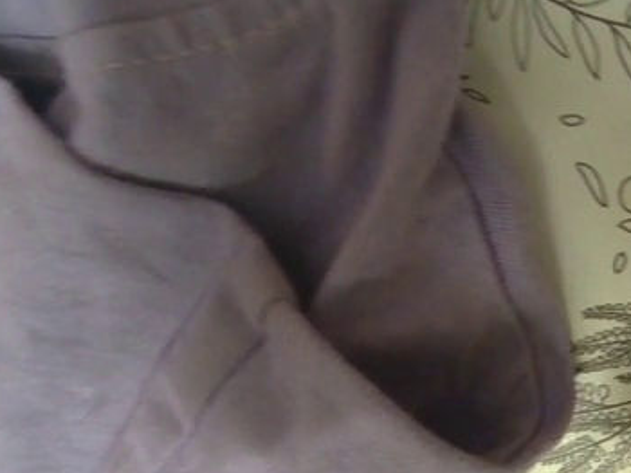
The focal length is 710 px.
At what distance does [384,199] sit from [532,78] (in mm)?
26

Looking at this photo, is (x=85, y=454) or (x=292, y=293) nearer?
(x=292, y=293)

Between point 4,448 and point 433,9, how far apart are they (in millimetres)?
115

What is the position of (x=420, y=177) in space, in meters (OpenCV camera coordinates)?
(0.015, -0.008, 0.098)

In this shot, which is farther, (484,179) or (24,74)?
(24,74)

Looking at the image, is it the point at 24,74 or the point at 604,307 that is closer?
the point at 604,307

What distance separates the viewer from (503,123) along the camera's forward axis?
0.097 metres

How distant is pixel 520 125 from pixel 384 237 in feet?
0.080

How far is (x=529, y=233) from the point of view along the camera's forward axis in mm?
98

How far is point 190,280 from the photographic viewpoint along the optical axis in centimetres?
11.2

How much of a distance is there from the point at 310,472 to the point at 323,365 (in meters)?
0.016

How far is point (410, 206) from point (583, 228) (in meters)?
0.024

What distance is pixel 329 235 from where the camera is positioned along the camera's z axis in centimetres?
10.5

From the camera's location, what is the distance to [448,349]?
0.103 metres

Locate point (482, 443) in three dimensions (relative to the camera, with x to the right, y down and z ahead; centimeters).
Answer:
(2.5, 3.1, 10.4)

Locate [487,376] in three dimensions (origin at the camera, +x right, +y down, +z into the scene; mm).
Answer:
(26, 21, 103)

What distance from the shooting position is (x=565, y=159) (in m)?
0.094

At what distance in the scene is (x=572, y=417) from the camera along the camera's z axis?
0.103 metres

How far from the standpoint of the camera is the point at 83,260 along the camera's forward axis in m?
0.117

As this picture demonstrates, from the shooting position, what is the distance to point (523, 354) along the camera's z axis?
101 millimetres
